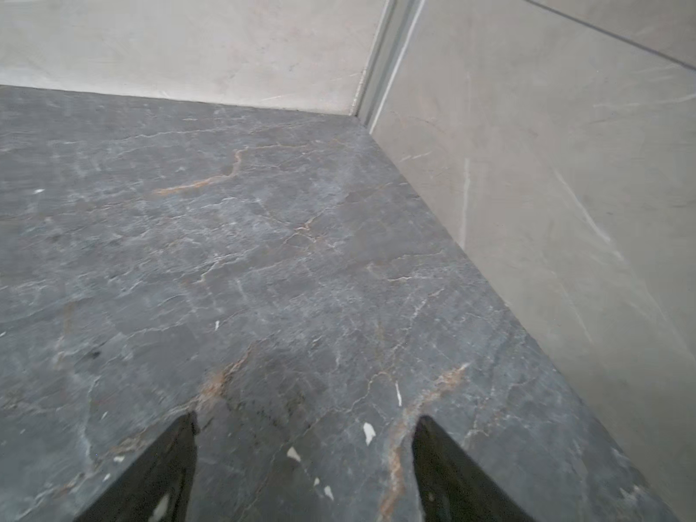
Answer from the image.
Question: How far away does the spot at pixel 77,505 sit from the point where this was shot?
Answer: 0.113 m

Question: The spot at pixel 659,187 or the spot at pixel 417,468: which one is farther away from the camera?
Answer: the spot at pixel 659,187

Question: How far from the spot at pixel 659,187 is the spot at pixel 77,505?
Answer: 0.410 m

